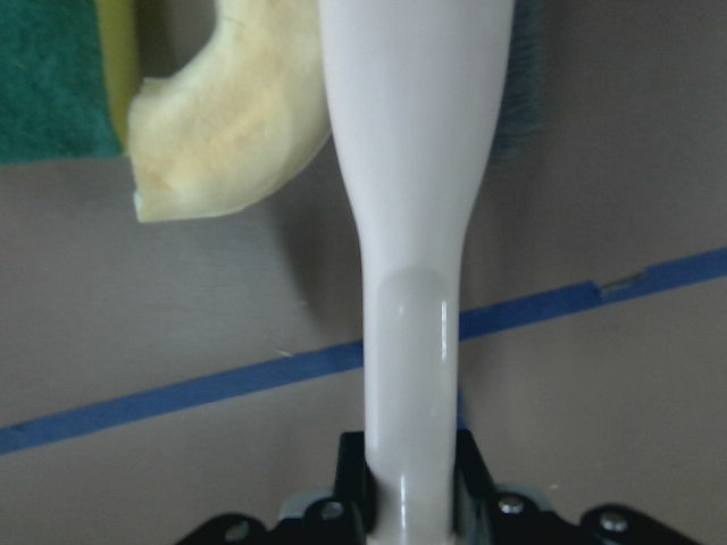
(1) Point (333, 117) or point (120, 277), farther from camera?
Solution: point (120, 277)
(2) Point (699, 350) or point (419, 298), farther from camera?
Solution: point (699, 350)
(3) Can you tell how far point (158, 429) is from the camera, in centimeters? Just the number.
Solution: 18.1
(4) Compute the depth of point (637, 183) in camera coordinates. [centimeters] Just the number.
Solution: 16.0
